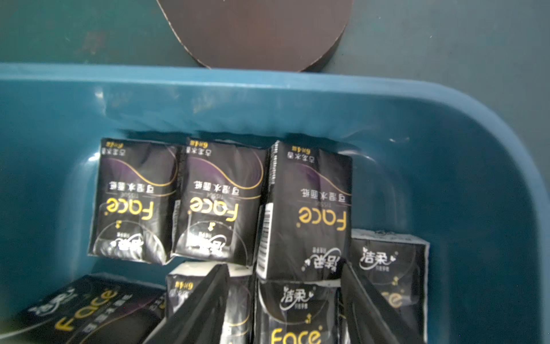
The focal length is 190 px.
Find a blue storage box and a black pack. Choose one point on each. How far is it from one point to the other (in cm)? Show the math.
Blue storage box: pixel (447, 181), depth ≈ 10.1 cm
Black pack: pixel (136, 195), depth ≈ 10.2 cm
Offset across the image ≈ 16.5 cm
Depth offset = 10.2 - 10.1 = 0.1 cm
Distance = √(offset across the image² + depth offset²) = √(16.5² + 0.1²) = 16.5 cm
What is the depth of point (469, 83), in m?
0.138
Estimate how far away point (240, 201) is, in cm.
10.3
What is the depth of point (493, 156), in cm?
7.9
